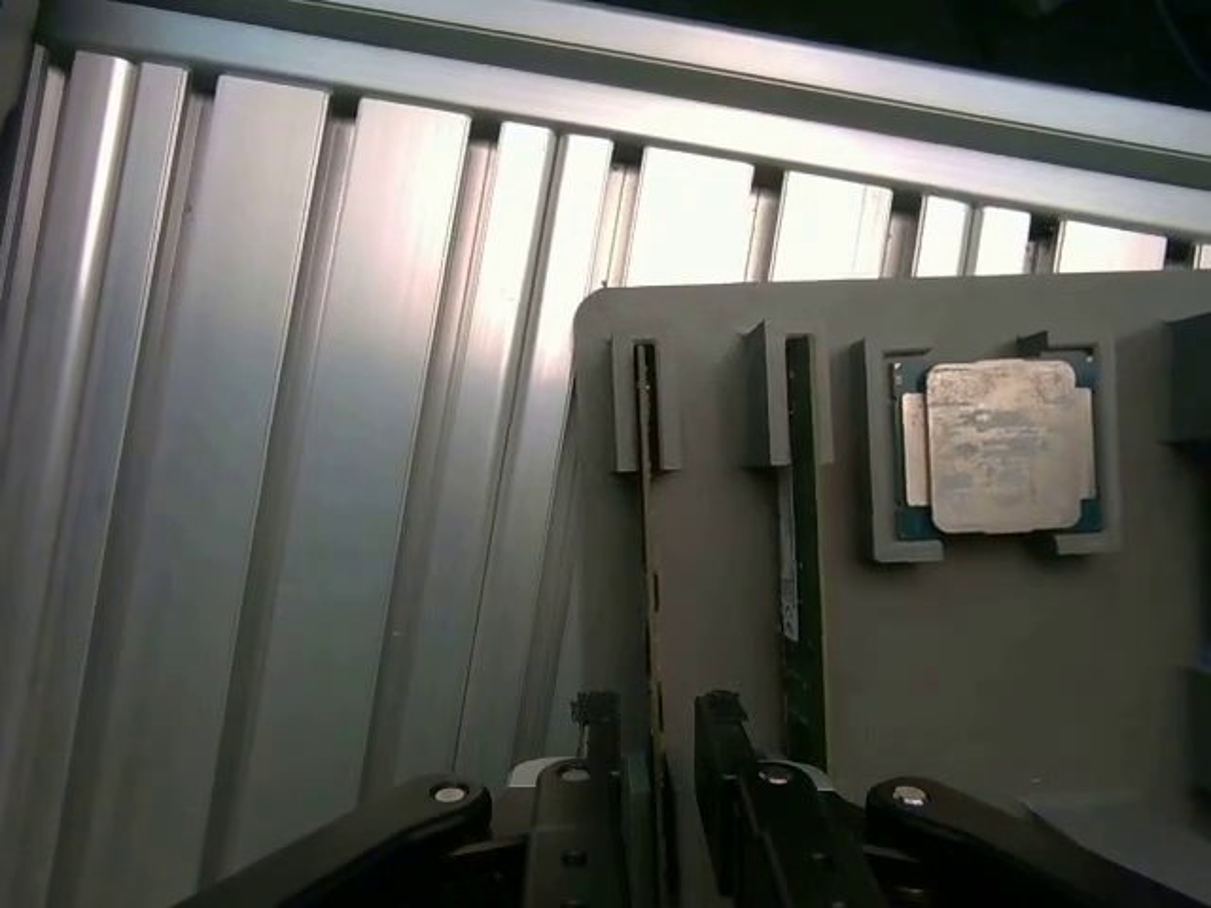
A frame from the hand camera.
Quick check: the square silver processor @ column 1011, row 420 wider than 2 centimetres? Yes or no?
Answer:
yes
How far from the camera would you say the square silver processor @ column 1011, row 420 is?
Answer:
The distance between the lens and the square silver processor @ column 1011, row 420 is 18.6 centimetres.
